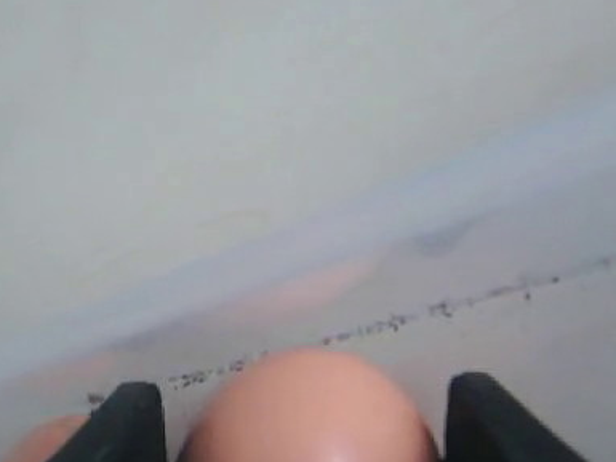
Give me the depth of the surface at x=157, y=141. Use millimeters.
198 mm

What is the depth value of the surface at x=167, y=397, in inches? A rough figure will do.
7 in

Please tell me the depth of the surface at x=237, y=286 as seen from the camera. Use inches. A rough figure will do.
7 in

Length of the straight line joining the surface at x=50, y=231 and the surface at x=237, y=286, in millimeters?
72 mm

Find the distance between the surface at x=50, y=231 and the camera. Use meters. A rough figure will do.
0.22 m

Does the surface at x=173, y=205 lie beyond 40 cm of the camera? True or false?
false

